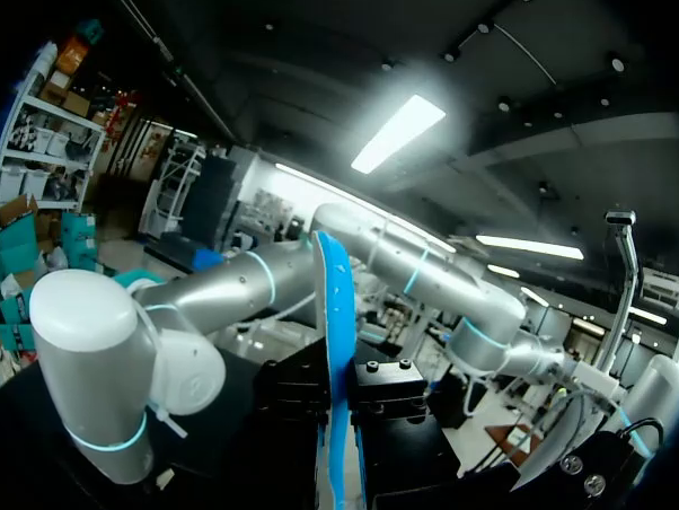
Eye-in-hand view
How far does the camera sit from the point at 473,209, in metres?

3.835

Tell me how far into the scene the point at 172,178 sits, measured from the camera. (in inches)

124.1

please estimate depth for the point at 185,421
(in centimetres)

36.8

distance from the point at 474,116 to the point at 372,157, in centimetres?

130.7

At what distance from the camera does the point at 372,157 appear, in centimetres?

265.5

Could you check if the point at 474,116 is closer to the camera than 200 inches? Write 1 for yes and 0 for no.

1

